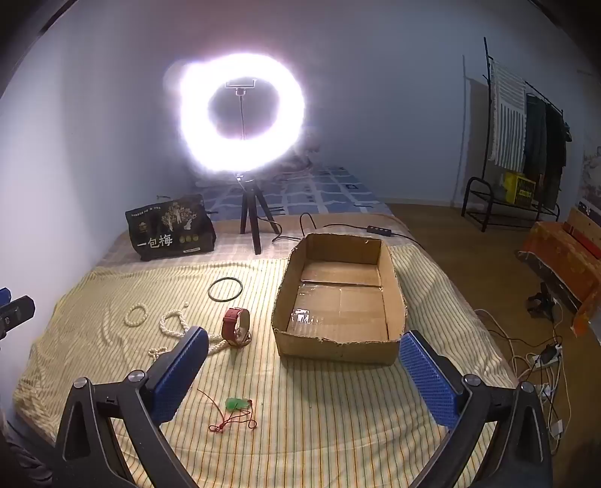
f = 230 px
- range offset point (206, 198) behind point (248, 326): 685 millimeters
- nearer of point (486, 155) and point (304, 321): Point (304, 321)
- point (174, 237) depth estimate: 532 millimeters
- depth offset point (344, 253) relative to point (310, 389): 223 millimeters
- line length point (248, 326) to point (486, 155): 1997 millimeters
